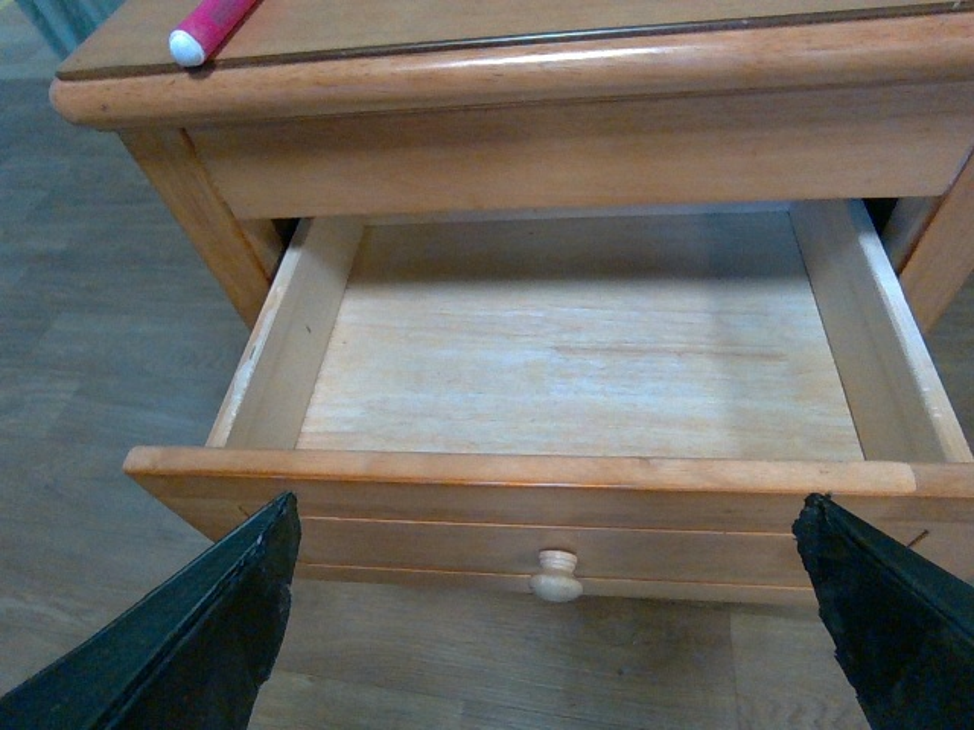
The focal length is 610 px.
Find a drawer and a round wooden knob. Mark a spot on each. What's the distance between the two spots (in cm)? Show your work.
Drawer: at (627, 388), depth ≈ 37.9 cm
Round wooden knob: at (556, 584), depth ≈ 27.0 cm
Offset across the image ≈ 10.2 cm
Depth offset = 37.9 - 27.0 = 10.9 cm
Total distance = √(offset across the image² + depth offset²) = √(10.2² + 10.9²) = 14.9 cm
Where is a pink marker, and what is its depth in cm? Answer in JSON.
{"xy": [198, 37], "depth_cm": 26.5}
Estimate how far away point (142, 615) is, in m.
0.07
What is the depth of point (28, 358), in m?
0.90
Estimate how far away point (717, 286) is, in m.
0.42
